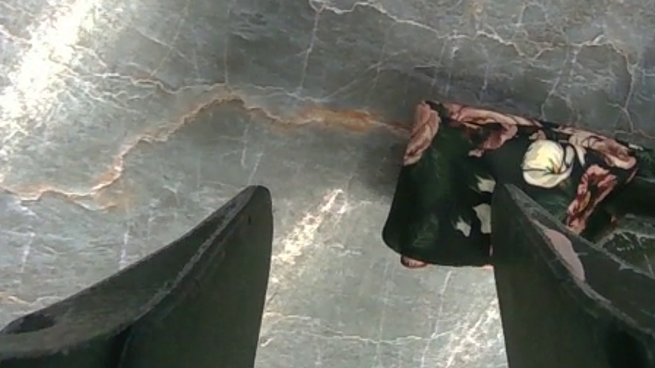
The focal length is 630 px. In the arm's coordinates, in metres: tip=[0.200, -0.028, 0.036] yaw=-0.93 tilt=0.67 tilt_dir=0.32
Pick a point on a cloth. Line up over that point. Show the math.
Cloth: at (478, 149)
Spot straight below the gripper: (355, 164)
Offset right in the image ≈ 0.027 m
Offset up in the image ≈ 0.009 m
Image right, in the arm's axes = (cos(yaw), sin(yaw)) = (cos(-0.93), sin(-0.93)) = (0.598, -0.802)
Image up, in the arm's axes = (-sin(yaw), cos(yaw)) = (0.802, 0.598)
Move = offset right × image right + offset up × image up = 0.027 × (0.598, -0.802) + 0.009 × (0.802, 0.598) = (0.023, -0.016) m
Target = tip + move = (0.200, -0.028) + (0.023, -0.016) = (0.223, -0.044) m
Distance to move = √(0.023² + (-0.016)²) = 0.028 m
Lined up already (within 0.02 m)? 0.028 ≥ 0.02, so no
